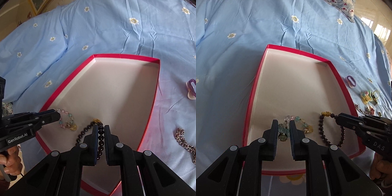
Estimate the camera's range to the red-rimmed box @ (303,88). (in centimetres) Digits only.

20.1

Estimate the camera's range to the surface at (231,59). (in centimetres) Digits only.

21.8

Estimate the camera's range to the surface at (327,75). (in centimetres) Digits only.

27.0

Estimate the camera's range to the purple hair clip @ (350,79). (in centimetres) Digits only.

30.5

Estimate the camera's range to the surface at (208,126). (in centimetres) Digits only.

10.9

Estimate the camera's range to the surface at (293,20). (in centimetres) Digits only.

34.7

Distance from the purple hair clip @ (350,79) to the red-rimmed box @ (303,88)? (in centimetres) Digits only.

23.3

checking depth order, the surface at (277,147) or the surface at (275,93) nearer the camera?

surface at (277,147)

